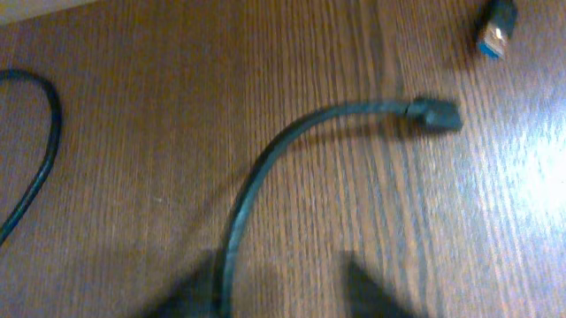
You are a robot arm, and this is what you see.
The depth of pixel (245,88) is 17 centimeters.
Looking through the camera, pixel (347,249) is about 14 centimeters away.
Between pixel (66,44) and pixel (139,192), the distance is 14 centimeters.
